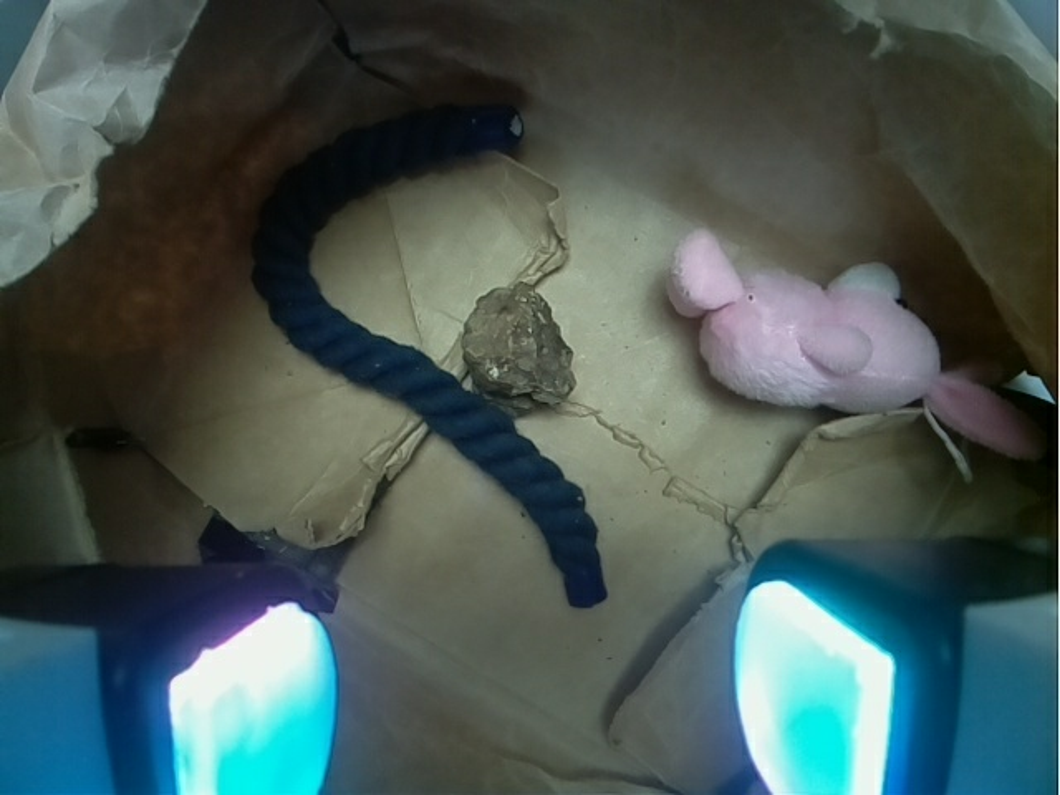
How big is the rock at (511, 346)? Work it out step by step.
Real size: about 3.7 cm
Edge pixels: (485, 295), (542, 405)
Size in the image = sqrt((542 - 485)^2 + (405 - 295)^2) = 124 px
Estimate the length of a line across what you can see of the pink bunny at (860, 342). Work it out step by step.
Real size: about 4.1 cm
Edge pixels: (845, 411), (878, 264)
Size in the image = sqrt((878 - 845)^2 + (411 - 264)^2) = 151 px
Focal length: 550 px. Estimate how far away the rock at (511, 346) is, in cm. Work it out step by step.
Distance from the camera = focal length * real size / size in the image = 550 * 3.7 / 124 = 16.4 cm
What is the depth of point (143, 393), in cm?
19.1
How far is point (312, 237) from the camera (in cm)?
18.2
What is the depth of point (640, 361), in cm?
17.0
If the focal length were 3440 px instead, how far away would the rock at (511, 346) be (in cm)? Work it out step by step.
Distance from the camera = focal length * real size / size in the image = 3440 * 3.7 / 124 = 102.6 cm
